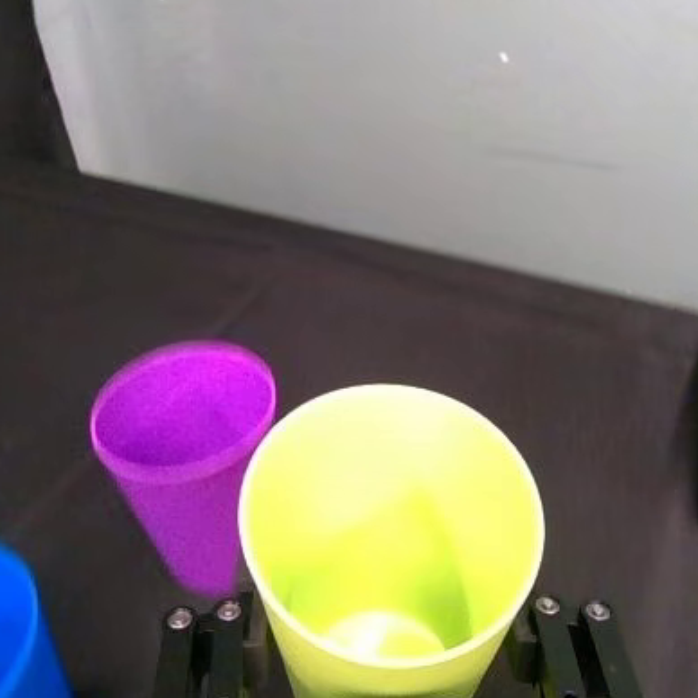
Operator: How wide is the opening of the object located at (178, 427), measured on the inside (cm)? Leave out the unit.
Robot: 6
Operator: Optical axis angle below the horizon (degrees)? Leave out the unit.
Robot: 40
